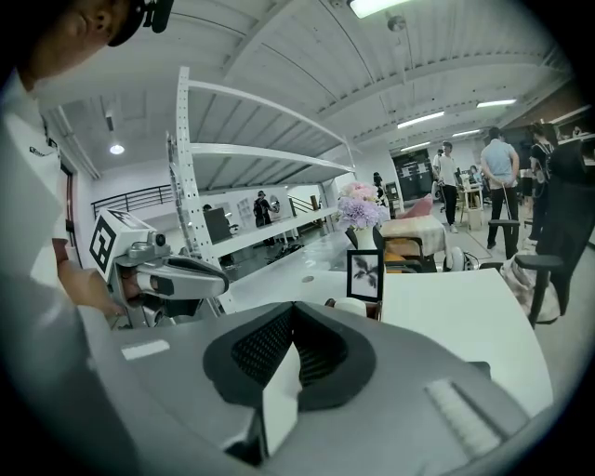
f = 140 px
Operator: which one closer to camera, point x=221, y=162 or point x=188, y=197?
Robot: point x=188, y=197
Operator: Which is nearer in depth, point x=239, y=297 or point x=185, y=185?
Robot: point x=185, y=185
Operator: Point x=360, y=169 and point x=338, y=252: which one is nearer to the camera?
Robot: point x=338, y=252
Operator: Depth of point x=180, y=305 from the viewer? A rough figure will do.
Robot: 154 millimetres
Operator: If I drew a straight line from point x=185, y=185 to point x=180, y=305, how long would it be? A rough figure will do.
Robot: 449 millimetres
